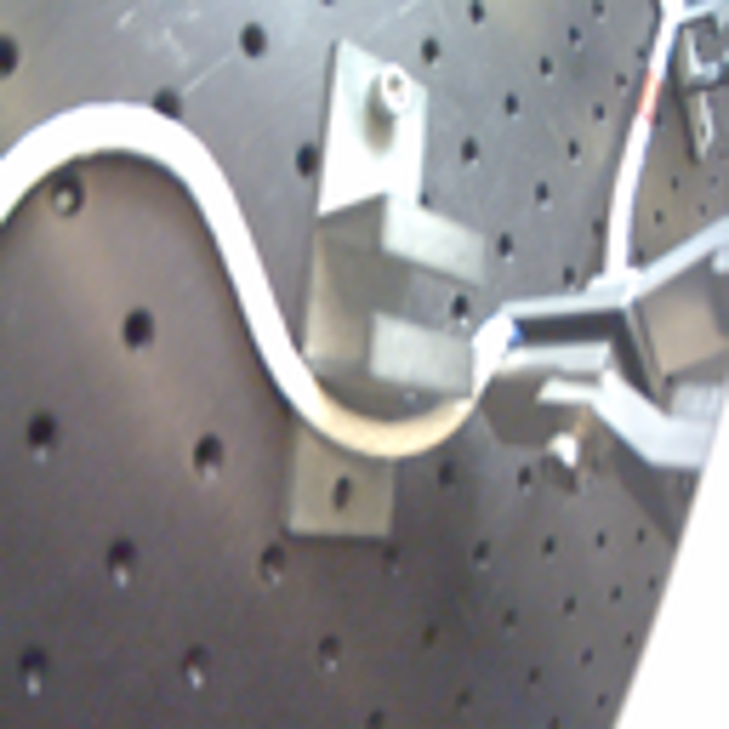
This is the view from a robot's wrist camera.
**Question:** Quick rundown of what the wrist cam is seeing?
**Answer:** A thick white cable curves across a dark metal board full of holes, passing by a grey metal bracket bolted to the board. On the right, its end meets an angled grey metal part, with a thinner white cable with a red band above it. A plain white shape cuts into the bottom right corner.

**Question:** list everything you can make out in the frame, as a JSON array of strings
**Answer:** ["thick white cable", "dark perforated metal board", "grey metal bracket with a slot", "bolt on the bracket", "angled grey metal part on the right", "thin white cable with a red band", "small metal piece at top right", "white shape at bottom right corner"]

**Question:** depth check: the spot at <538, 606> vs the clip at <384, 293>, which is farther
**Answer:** The spot at <538, 606>, by depth.

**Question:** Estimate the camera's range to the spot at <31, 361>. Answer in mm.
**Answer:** It's about 100 millimetres away.

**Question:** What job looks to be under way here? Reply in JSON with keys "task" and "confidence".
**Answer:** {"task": "routing or handling a white cable around brackets on a perforated board", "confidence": "medium"}

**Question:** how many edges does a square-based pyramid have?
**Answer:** Eight edges

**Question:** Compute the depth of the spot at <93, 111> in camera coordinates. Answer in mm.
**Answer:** About 101 millimetres from the camera.

